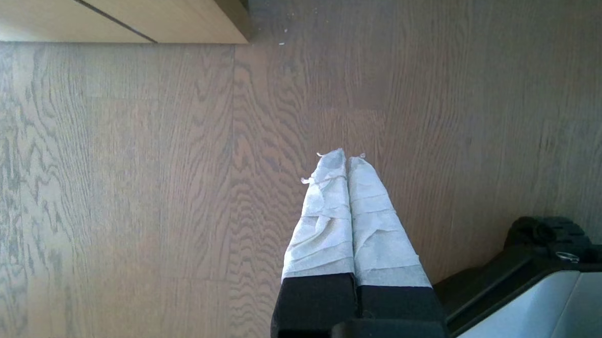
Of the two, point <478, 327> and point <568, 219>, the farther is point <568, 219>.
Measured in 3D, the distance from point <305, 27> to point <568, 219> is 54.8 centimetres.
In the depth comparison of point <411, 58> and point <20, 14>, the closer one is point <20, 14>.
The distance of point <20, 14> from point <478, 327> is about 67.5 centimetres.
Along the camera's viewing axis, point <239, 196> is 60.8 centimetres out.
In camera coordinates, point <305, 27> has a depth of 57.4 centimetres.
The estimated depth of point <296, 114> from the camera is 58.9 centimetres.
